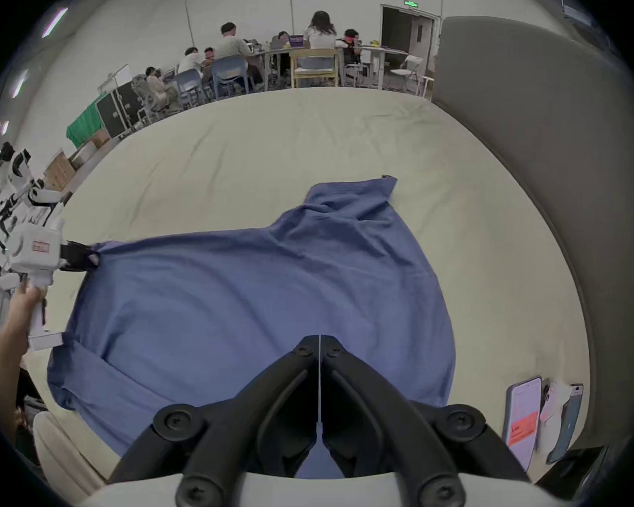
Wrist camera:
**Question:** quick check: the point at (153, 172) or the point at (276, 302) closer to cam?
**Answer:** point at (276, 302)

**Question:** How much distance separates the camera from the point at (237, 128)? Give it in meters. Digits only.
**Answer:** 0.515

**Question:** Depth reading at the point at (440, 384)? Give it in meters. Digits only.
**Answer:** 0.165

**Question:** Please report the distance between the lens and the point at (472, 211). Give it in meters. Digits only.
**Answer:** 0.297

